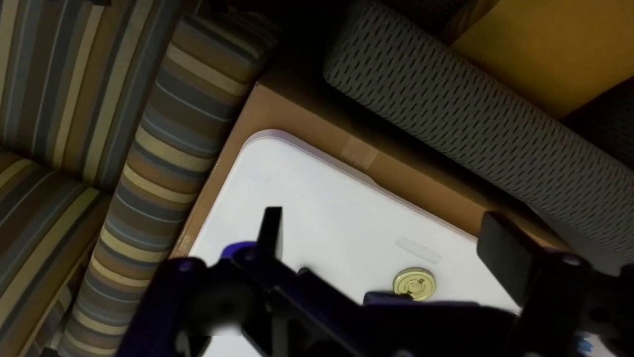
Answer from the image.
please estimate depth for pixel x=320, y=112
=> 524 millimeters
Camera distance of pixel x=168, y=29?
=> 682 millimeters
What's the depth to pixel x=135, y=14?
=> 670 millimeters
